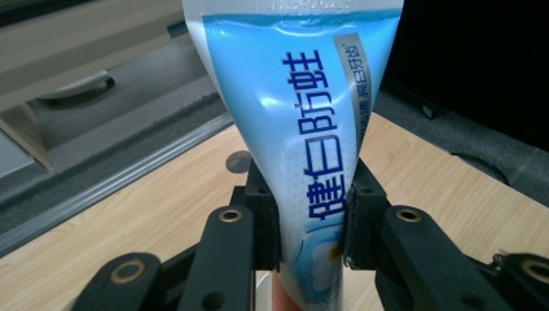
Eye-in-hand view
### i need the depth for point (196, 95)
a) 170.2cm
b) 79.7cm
a

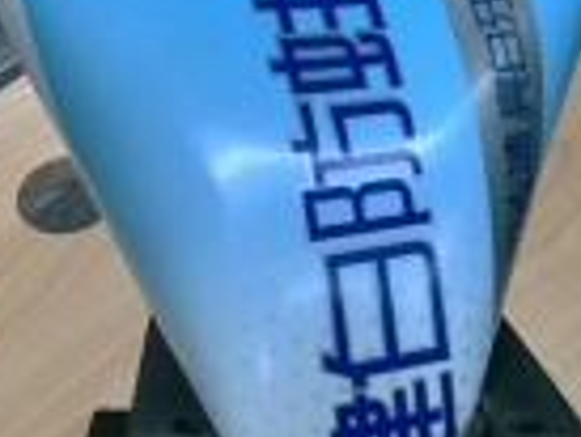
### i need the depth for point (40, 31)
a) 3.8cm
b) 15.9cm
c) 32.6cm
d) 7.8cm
d

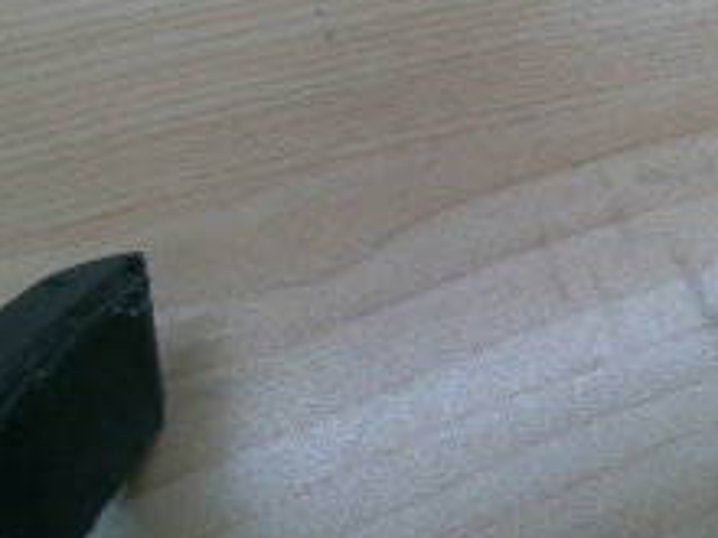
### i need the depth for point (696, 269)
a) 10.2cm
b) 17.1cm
a

